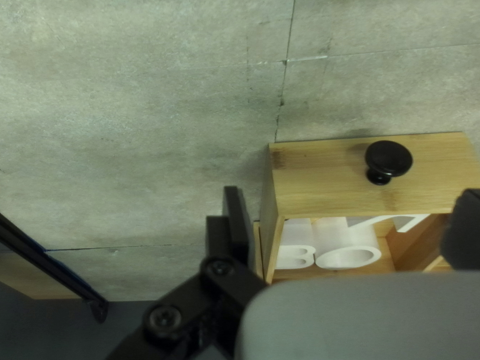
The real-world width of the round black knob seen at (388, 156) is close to 3.0 cm.
